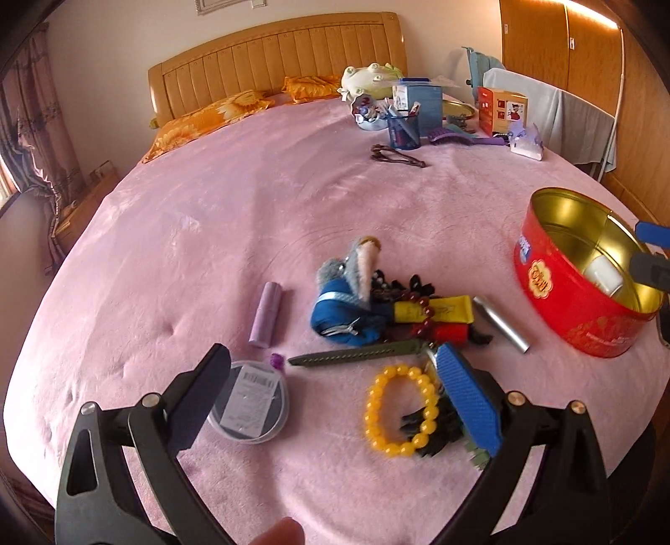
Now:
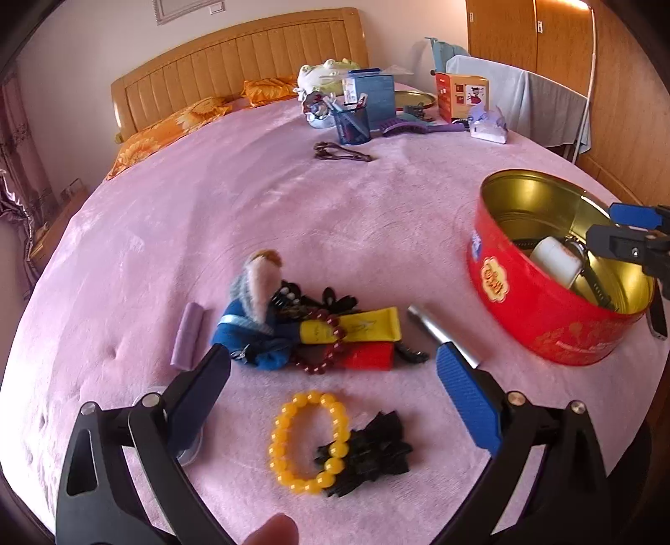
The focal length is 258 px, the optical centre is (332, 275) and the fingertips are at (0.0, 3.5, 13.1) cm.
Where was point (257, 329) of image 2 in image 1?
[361, 306]
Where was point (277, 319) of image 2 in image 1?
[373, 299]
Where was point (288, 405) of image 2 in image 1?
[381, 376]
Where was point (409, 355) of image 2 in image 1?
[476, 338]
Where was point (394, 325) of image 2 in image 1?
[468, 310]
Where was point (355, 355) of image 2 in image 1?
[437, 333]
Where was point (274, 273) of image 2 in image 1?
[376, 257]
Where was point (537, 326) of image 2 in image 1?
[571, 319]
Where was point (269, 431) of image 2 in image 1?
[363, 401]
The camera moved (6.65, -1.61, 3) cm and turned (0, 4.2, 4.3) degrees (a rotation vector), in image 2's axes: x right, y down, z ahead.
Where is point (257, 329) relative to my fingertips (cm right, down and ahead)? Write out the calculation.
Same point in image 1: (361, 306)
Lens distortion: small
With the camera's turn undone = (361, 306) rotated by (0, -4.2, -4.3) degrees = (344, 304)
Disparity in x = 344 − 257 = 87 px
Pixels from centre = 344 − 332 = 12 px
Depth = (focal length × move right − pixels from centre × move ahead) ÷ disparity = (258 × 6.65 − 12 × 3) ÷ 87 = (1715.7 − 36) ÷ 87 = 1679.7 ÷ 87 = 19.3 cm
Right of the camera ≈ -5.9 cm
Down from the camera ≈ 4.3 cm
Offset = (right, down, depth) − fingertips = (-5.9, 4.3, 19.3) − (0.0, 3.5, 13.1) = (-5.9, 0.8, 6.2) cm
Would the fingertips close on that exact spot? no
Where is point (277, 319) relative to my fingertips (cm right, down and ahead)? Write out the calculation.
Same point in image 1: (373, 299)
Lens distortion: small
With the camera's turn undone = (373, 299) rotated by (0, -4.2, -4.3) degrees = (355, 296)
Disparity in x = 355 − 277 = 78 px
Pixels from centre = 355 − 332 = 23 px
Depth = (focal length × move right − pixels from centre × move ahead) ÷ disparity = (258 × 6.65 − 23 × 3) ÷ 78 = (1715.7 − 69) ÷ 78 = 1646.7 ÷ 78 = 21.1 cm
Right of the camera ≈ -4.7 cm
Down from the camera ≈ 3.7 cm
Offset = (right, down, depth) − fingertips = (-4.7, 3.7, 21.1) − (0.0, 3.5, 13.1) = (-4.7, 0.2, 8.0) cm
Would the fingertips close on that exact spot? no
